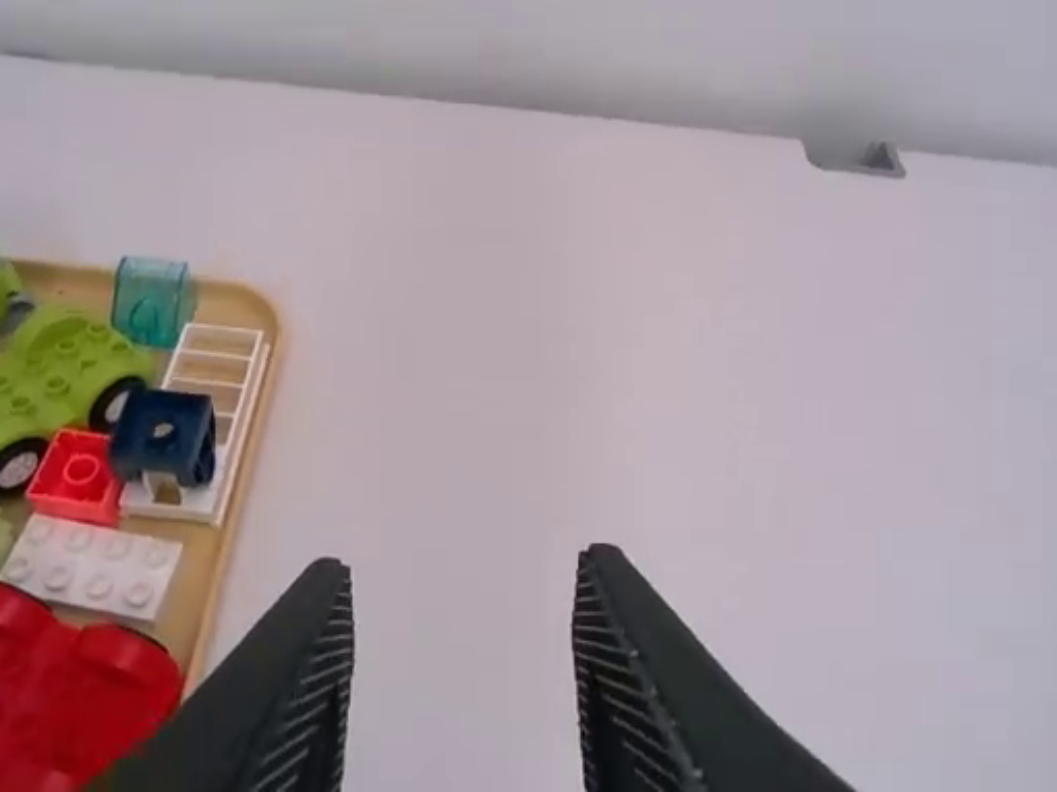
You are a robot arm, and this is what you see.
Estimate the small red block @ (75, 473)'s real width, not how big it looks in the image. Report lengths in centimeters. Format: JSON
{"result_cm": 3.3}

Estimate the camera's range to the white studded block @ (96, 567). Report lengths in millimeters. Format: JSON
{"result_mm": 311}

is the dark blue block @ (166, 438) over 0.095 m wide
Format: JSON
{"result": false}

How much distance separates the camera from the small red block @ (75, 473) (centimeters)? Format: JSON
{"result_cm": 32.2}

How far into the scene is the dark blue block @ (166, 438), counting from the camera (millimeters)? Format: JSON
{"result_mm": 307}

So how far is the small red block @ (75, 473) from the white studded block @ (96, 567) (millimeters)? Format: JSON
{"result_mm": 38}

